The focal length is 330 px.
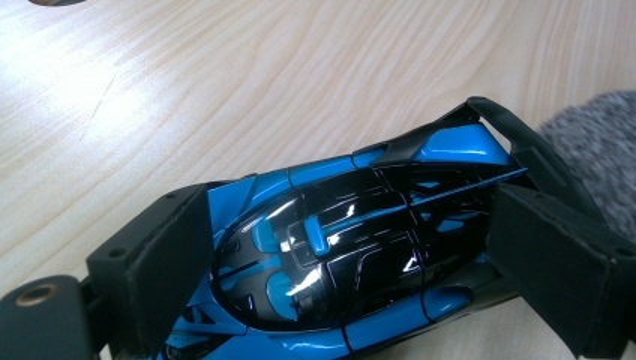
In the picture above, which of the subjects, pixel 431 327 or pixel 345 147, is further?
pixel 345 147

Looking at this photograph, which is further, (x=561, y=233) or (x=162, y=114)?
(x=162, y=114)

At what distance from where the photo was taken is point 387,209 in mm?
88

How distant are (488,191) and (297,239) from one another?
0.192ft

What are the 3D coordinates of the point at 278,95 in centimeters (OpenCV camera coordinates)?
(-2.1, -4.5, 17.0)

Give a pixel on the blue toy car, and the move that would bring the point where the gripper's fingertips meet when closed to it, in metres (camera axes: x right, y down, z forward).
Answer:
(353, 248), offset (-0.001, 0.010, -0.030)

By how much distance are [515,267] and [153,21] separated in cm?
22.9

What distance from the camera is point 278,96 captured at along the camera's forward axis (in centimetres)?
17.0

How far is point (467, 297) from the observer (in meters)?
0.093

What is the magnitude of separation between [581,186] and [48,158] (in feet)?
0.670

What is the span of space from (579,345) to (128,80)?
0.206 meters

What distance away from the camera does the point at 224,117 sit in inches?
6.31

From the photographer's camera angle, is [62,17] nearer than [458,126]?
No

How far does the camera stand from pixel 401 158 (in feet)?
0.342

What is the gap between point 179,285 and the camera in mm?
72

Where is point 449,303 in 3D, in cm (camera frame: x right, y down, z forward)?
(3.8, 3.6, 9.4)

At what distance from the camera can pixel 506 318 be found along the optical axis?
0.375 feet

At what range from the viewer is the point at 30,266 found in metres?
0.118
